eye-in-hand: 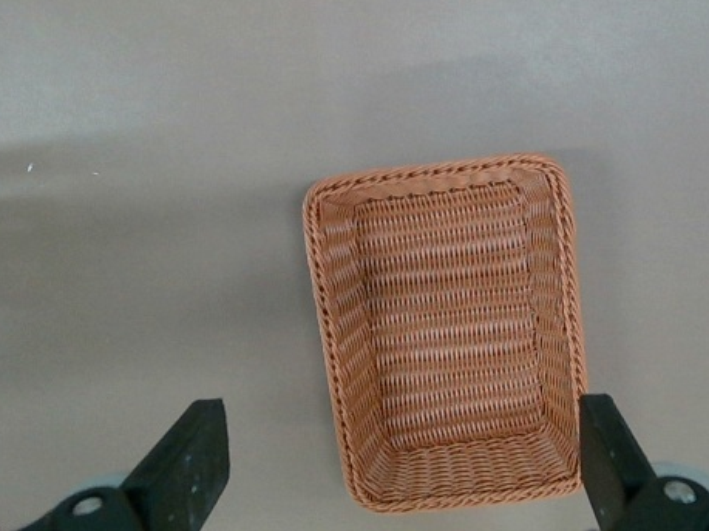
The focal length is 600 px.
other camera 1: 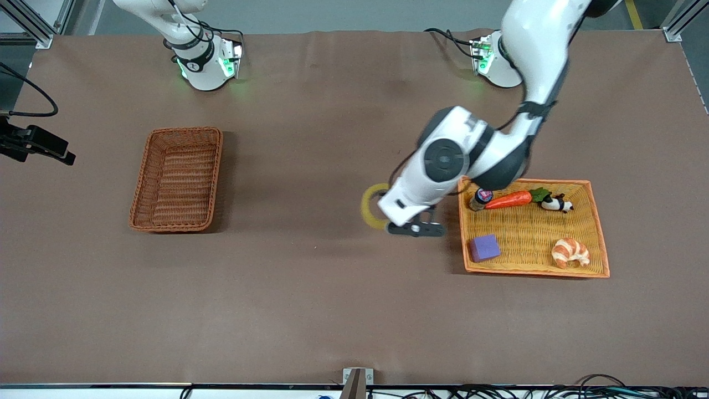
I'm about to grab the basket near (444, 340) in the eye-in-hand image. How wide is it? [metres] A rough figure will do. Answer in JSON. {"value_m": 0.24}
